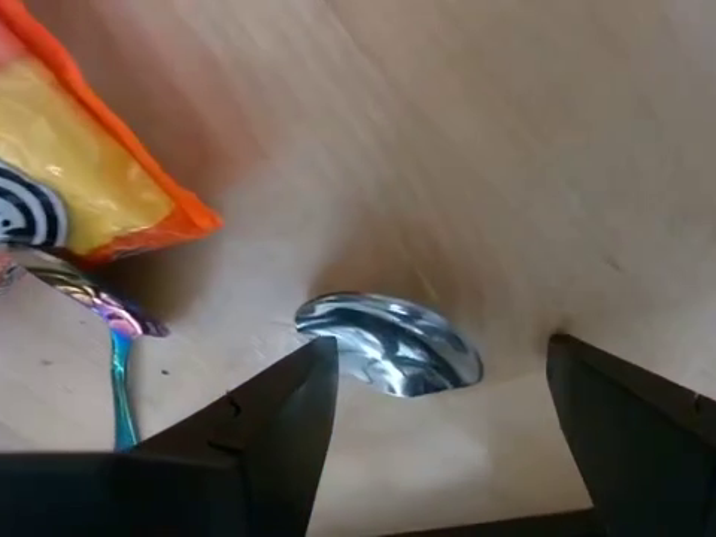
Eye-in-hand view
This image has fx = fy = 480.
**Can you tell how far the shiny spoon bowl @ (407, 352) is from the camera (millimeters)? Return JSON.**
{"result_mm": 112}

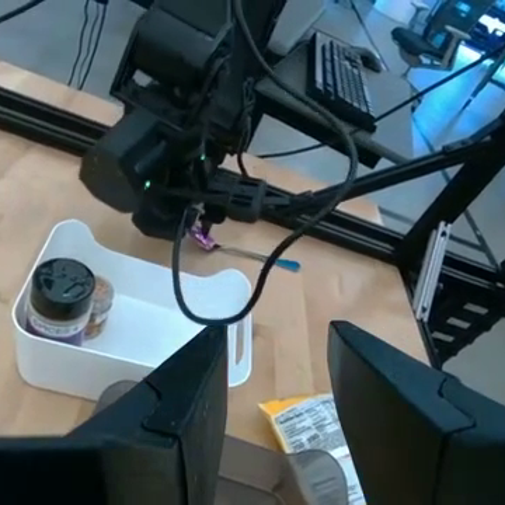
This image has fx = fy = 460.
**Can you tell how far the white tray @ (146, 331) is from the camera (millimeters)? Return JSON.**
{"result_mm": 464}

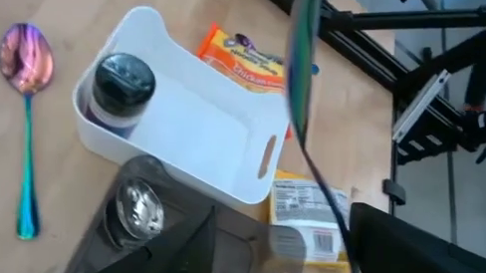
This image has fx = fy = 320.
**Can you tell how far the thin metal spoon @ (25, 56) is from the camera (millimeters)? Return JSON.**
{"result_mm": 297}

